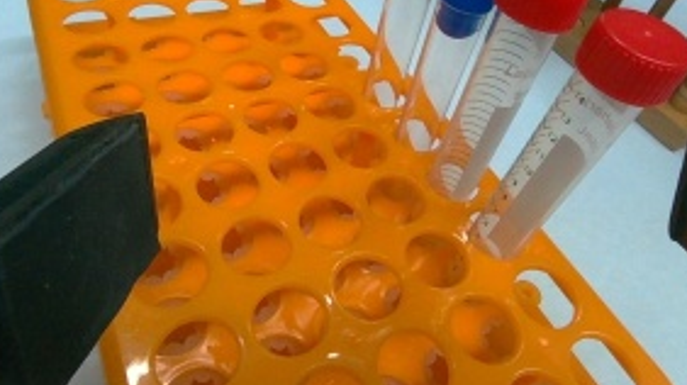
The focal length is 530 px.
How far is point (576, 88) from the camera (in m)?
0.117
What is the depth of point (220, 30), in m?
0.209
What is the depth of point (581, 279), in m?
0.154
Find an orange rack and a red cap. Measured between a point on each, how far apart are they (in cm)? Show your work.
Orange rack: pixel (317, 298), depth ≈ 13.4 cm
Red cap: pixel (634, 59), depth ≈ 10.3 cm
Gap in the image plane ≈ 8.6 cm
Depth gap = 13.4 - 10.3 = 3.1 cm
Straight-line distance = √(gap in the image plane² + depth gap²) = √(8.6² + 3.1²) = 9.1 cm
